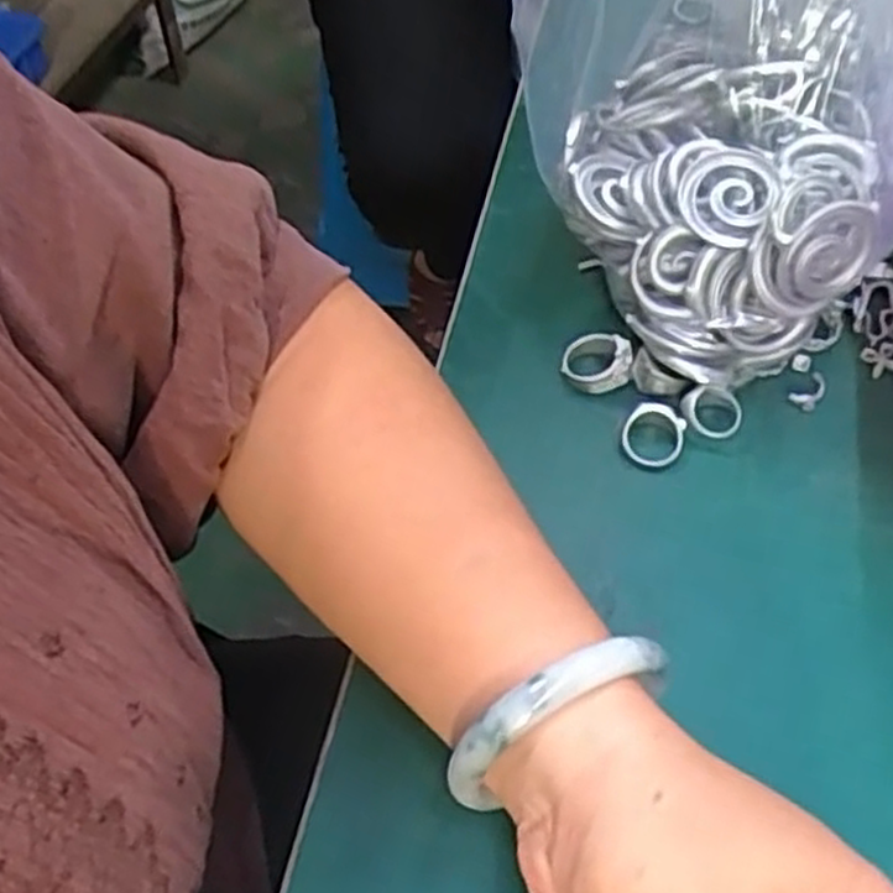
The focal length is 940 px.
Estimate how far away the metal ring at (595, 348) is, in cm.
38.2
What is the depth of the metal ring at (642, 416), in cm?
36.5
